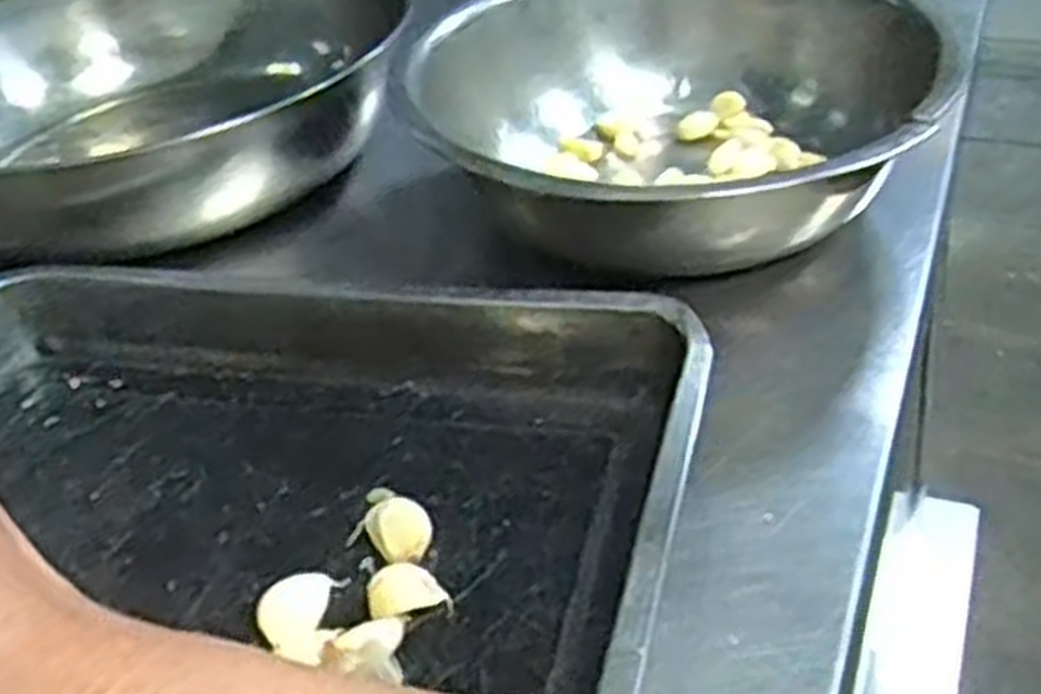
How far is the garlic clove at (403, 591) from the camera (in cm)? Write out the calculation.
Endpoints: (367, 606), (448, 594)
Real size ≈ 3.2 cm
Size in pixels = sqrt((448 - 367)^2 + (606 - 594)^2) = 82 px
Focal length ≈ 1140 px
Distance from the camera = focal length * real size / size in pixels = 1140 * 3.2 / 82 = 44.5 cm
